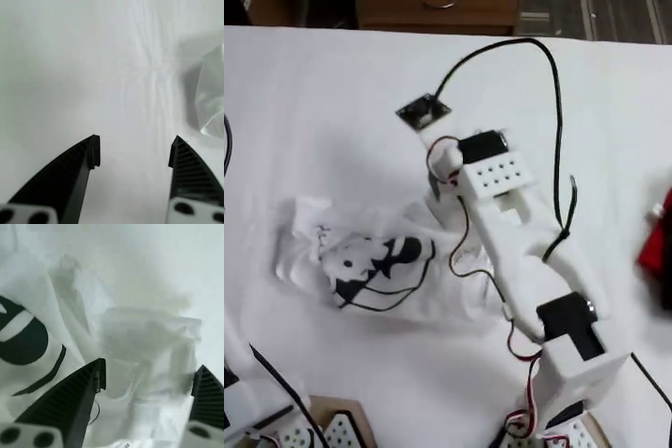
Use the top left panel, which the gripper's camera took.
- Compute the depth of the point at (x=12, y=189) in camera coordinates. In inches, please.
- about 11.3 inches
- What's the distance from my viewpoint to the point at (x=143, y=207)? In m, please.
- about 0.258 metres
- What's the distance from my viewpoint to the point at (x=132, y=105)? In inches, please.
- about 9.4 inches
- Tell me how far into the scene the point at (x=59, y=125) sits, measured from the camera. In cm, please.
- about 25.7 centimetres
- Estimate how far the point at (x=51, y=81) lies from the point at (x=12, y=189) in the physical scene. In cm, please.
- about 15.9 centimetres
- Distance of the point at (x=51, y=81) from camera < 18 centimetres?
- no
